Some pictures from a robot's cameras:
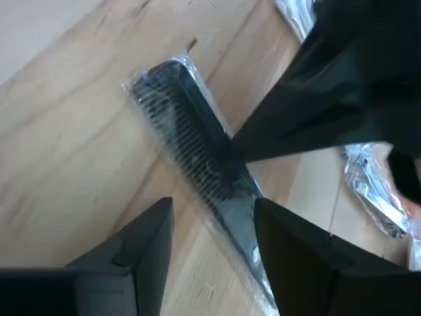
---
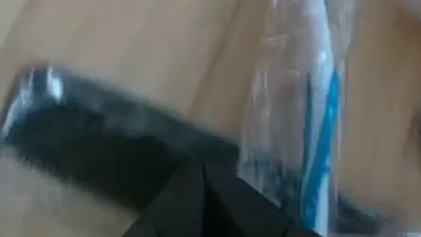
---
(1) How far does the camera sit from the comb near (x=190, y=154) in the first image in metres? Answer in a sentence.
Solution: I'd estimate 0.124 metres.
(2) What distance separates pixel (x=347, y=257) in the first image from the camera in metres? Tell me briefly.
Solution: Maybe 0.064 metres.
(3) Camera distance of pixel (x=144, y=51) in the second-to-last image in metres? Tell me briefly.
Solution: 0.117 metres from the camera.
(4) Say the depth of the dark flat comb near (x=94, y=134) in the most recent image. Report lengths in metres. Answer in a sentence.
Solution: The camera is 0.119 metres from the dark flat comb near (x=94, y=134) in the most recent image.
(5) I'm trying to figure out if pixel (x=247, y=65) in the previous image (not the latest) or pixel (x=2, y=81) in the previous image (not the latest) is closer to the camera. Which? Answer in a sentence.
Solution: Pixel (x=2, y=81) in the previous image (not the latest) is nearer the lens.
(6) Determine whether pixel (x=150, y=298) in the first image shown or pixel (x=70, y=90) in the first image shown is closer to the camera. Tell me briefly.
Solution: Going with pixel (x=150, y=298) in the first image shown.
